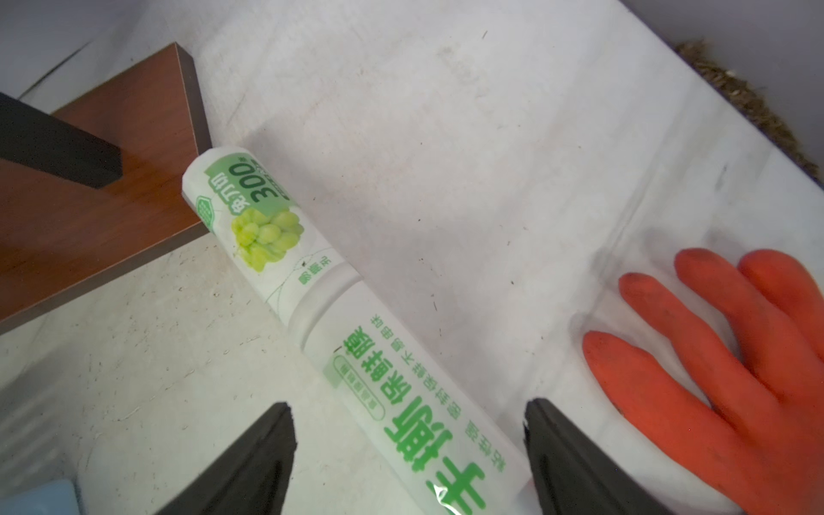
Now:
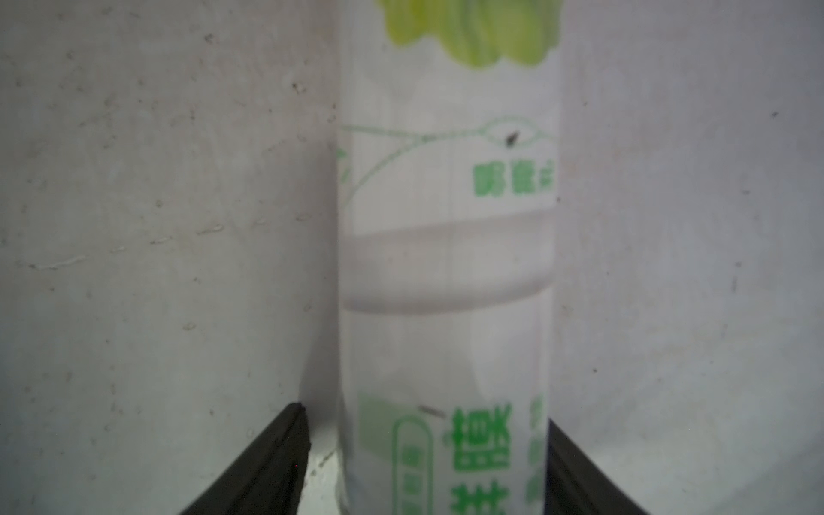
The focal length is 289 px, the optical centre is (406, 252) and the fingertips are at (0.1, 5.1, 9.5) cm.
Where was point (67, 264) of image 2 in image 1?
[133, 413]
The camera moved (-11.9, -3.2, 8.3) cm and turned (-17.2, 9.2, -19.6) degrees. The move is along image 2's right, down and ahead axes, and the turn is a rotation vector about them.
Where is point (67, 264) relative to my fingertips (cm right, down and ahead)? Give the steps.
In image 1: (133, 413)
Lens distortion: small, but non-square pixels can throw off triangulation
Estimated depth: about 9.3 cm
Right of the camera = (x - centre x) * depth / focal length = (67 - 406) * 9.3 / 289 = -10.9 cm
Down from the camera = (y - centre y) * depth / focal length = (264 - 252) * 9.3 / 289 = 0.4 cm
Offset = (right, down, depth) - fingertips = (-10.9, 0.4, 9.3) - (0.1, 5.1, 9.5) = (-11.0, -4.7, -0.2) cm
Is that point where the fingertips would close? no
